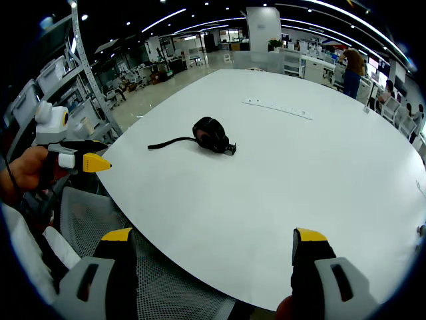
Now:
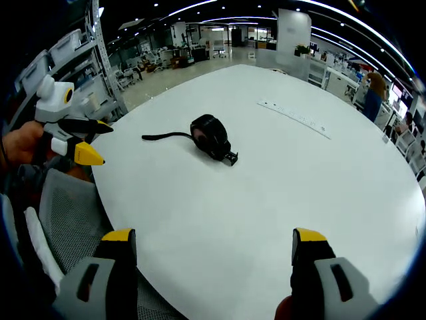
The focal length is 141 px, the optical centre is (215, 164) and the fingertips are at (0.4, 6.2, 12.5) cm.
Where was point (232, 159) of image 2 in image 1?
[232, 149]
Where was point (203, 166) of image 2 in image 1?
[208, 161]
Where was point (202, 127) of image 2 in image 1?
[203, 127]
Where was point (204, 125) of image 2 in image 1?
[205, 125]
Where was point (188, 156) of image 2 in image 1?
[193, 155]
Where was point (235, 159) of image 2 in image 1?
[234, 149]
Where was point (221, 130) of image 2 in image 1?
[220, 127]
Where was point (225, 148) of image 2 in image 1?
[224, 142]
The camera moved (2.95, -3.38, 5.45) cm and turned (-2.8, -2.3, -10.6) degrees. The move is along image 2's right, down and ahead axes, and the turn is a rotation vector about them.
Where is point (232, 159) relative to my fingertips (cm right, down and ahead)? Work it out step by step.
Same point in image 1: (232, 149)
Lens distortion: small
Corrected for the turn = (232, 149) rotated by (2.8, 2.3, 10.6) degrees = (241, 146)
Disparity in y = 146 - 159 = -13 px
Pixels from centre = 146 - 164 = -18 px
Depth = (focal length × move down - pixels from centre × move ahead) / disparity = (141 × (-3.38) - (-18) × 5.45) / (-13) = (-476.58 - (-98.1)) / (-13) = -378.48 / (-13) = 29.1 cm
Right of the camera = (x - centre x) × depth / focal length = (232 - 215) × 29.1 / 141 = 3.5 cm
Down from the camera = (y - centre y) × depth / focal length = (159 - 164) × 29.1 / 141 = -1.0 cm
Offset = (right, down, depth) - fingertips = (3.5, -1.0, 29.1) - (0.4, 6.2, 12.5) = (3.1, -7.2, 16.6) cm
If I closed now, would that point be between the fingertips? no
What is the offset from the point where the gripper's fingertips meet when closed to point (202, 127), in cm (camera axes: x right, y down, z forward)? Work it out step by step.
Same point in image 1: (203, 127)
Lens distortion: too large to triangulate
Depth ≈ 27.0 cm
Right of the camera ≈ -2.6 cm
Down from the camera ≈ -7.2 cm
Offset = (right, down, depth) - fingertips = (-2.6, -7.2, 27.0) - (0.4, 6.2, 12.5) = (-3.0, -13.4, 14.5) cm
If I closed now, would that point be between the fingertips? no
